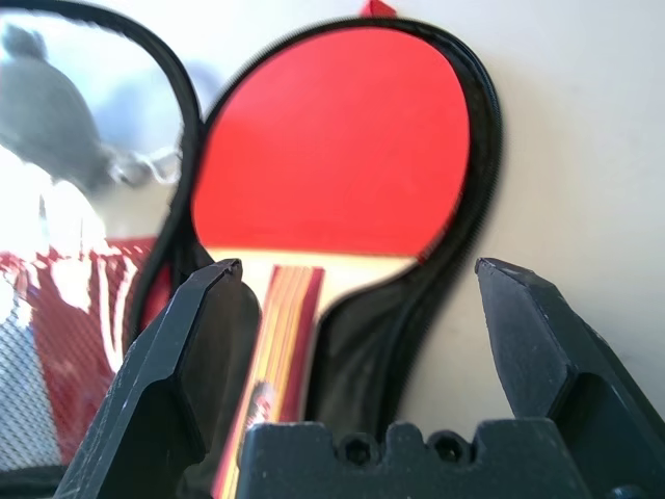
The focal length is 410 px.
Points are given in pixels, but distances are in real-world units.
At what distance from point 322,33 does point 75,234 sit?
0.20 m

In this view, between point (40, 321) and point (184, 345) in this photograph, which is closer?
point (184, 345)

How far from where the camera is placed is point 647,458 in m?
0.07

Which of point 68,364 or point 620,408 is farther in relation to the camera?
point 68,364

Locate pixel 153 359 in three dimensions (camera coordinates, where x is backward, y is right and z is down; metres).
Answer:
(-0.080, -0.034, 0.021)

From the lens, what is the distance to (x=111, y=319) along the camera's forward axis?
8.97 inches

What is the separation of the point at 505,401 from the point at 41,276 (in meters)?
0.28

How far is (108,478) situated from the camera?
0.06 metres

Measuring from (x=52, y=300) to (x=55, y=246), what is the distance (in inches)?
1.55

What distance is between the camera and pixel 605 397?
0.241 ft

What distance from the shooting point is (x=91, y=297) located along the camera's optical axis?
9.39 inches

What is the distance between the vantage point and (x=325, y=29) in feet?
0.83

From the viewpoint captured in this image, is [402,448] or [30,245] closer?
[402,448]

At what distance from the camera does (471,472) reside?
56mm

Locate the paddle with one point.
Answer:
(333,145)

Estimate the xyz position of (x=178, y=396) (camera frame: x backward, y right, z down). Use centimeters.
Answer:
(-7.9, -2.9, 2.8)

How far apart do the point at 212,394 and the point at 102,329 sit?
167mm

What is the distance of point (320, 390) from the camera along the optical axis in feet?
0.55
